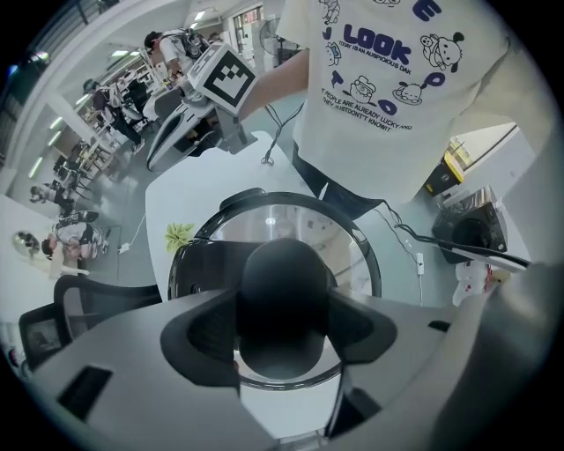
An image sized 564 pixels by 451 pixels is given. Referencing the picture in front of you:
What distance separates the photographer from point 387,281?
1004 millimetres

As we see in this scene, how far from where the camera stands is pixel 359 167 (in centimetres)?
24.6

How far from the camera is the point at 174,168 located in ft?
1.423

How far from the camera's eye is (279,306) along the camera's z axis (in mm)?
91

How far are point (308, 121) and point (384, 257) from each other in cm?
136.0

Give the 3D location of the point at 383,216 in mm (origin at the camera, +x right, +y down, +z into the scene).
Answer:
(1055, -66, 1168)

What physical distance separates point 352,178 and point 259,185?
0.258 meters

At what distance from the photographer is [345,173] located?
27.4 cm

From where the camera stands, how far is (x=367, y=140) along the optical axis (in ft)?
0.648

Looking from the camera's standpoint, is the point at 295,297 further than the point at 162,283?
No

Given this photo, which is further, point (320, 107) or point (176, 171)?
point (176, 171)

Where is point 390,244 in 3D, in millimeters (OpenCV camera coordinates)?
(1092, 215, 1096)

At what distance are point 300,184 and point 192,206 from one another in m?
0.346

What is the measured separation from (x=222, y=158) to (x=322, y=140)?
355 mm

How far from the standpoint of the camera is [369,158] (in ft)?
0.723

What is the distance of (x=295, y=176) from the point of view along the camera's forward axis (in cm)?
40.6

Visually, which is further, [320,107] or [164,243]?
[164,243]

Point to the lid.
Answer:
[291, 220]
